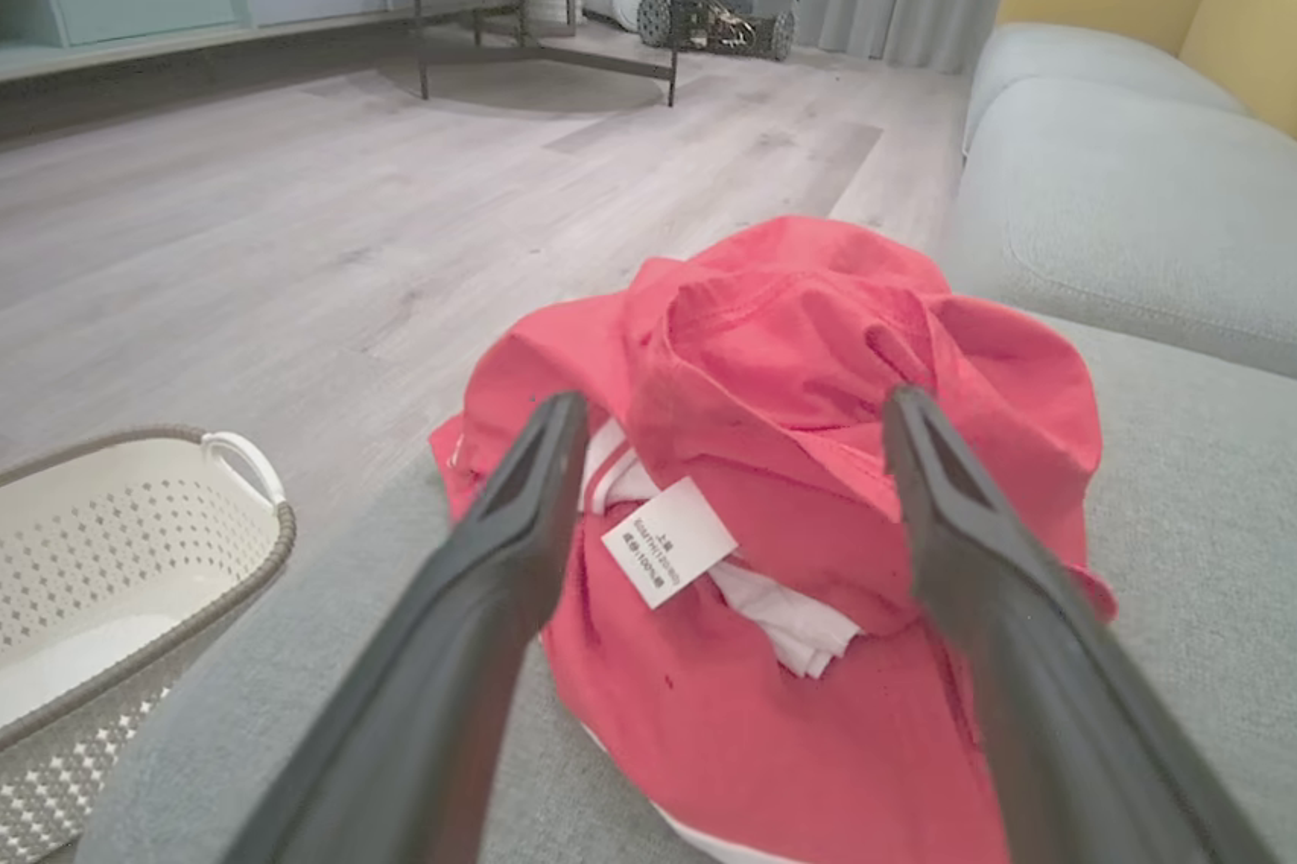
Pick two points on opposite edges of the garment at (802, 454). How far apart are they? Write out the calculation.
Actual span ≈ 20.7 cm
Endpoints: (653, 802), (893, 243)
Span in the image = √((893 − 653)² + (802 − 243)²) = 608 px
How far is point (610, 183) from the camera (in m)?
1.640
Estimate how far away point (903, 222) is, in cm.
167.6
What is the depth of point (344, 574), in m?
0.267
